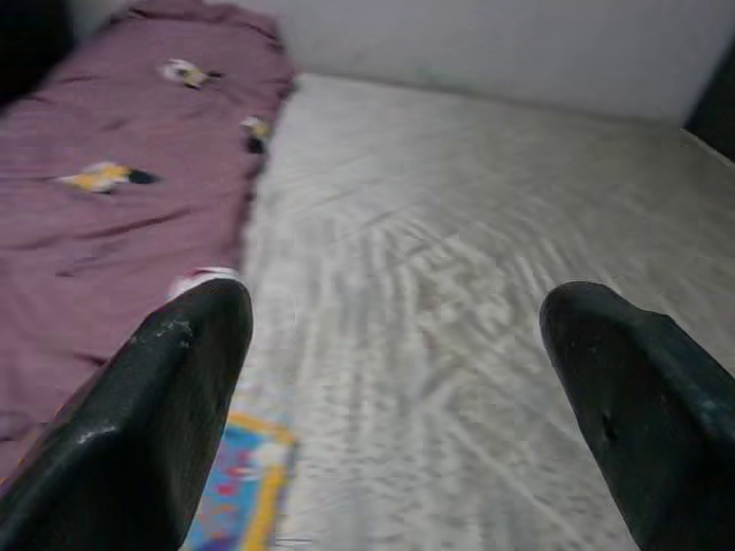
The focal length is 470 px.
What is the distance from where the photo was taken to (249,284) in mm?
624

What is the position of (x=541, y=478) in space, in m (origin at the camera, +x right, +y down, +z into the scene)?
(0.169, 0.200, 0.463)

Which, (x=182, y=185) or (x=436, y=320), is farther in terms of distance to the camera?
(x=182, y=185)

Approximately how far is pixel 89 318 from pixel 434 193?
613 mm

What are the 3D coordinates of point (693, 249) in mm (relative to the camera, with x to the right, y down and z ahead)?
(609, -51, 880)

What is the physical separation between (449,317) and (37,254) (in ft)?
1.718

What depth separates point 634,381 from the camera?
70 millimetres

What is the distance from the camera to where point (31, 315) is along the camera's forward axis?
49.9 centimetres

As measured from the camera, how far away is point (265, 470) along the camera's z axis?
421 mm

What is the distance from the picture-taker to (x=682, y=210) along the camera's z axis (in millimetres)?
1004

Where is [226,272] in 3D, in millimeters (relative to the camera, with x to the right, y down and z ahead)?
(-186, -5, 606)

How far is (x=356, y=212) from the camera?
31.51 inches

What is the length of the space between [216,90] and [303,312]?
2.329ft

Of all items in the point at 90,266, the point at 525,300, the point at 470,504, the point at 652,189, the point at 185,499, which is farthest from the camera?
the point at 652,189

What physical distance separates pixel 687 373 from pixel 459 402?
479 mm

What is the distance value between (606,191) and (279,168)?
2.315ft

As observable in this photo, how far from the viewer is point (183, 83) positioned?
1.054 metres

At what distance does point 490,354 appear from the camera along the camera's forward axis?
58.5 centimetres

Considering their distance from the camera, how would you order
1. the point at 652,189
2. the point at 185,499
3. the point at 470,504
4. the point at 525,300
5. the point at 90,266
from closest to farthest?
the point at 185,499
the point at 470,504
the point at 90,266
the point at 525,300
the point at 652,189

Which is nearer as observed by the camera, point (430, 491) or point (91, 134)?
point (430, 491)

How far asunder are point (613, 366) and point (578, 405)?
0.016 metres

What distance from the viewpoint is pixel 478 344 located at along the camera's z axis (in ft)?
1.951

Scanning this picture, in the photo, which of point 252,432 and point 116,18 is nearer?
point 252,432
